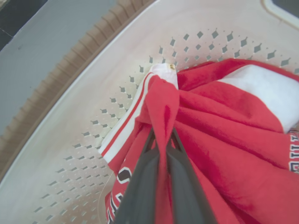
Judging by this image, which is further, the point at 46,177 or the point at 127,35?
the point at 46,177

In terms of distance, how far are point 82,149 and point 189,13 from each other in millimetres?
149

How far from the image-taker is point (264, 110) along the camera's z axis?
0.11 meters

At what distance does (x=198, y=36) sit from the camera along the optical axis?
0.13 meters

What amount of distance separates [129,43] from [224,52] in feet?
0.31

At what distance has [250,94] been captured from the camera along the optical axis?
0.366ft

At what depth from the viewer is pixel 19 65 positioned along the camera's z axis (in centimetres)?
30.8

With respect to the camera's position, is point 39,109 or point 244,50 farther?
point 244,50

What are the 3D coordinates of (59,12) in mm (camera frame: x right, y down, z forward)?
(-188, -207, 320)

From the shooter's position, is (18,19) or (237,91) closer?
(237,91)

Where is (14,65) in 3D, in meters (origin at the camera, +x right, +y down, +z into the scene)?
(-0.264, -0.092, 0.311)

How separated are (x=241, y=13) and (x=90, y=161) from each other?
0.19 m

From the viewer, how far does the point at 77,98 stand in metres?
0.11

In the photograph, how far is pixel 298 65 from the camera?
10.4cm

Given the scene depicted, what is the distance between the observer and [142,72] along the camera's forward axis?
0.14m

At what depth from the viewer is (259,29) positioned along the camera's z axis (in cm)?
10.6

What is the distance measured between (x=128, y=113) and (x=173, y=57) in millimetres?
73

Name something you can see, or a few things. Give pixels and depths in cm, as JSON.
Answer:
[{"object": "red clothing", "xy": [216, 130], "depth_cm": 11.0}]
